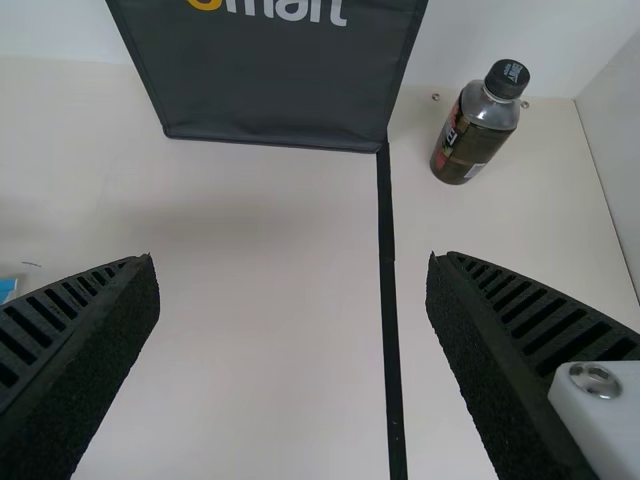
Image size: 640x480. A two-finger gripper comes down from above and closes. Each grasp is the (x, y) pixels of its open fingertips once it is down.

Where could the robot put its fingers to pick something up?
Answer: [[468, 70], [522, 121]]

